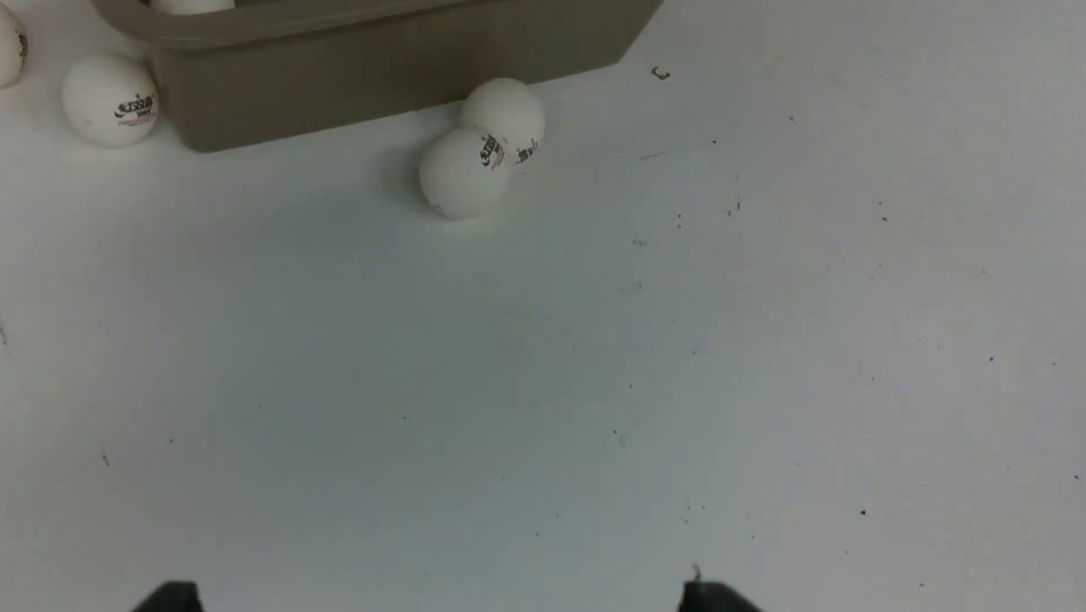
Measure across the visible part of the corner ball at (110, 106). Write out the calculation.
Physical size ≈ 4.1 cm
Edge pixels: (103, 53), (117, 148)
Size in the image = √((117 - 103)² + (148 - 53)²) = 96 px
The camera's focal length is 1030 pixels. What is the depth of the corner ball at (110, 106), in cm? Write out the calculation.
Depth = focal length · physical size / size in the image = 1030 · 4.1 / 96 = 44.0 cm
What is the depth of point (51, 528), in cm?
35.4
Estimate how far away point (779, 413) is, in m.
0.434
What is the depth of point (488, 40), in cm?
46.8
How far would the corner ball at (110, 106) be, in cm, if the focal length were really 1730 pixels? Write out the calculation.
Depth = focal length · physical size / size in the image = 1730 · 4.1 / 96 = 73.9 cm
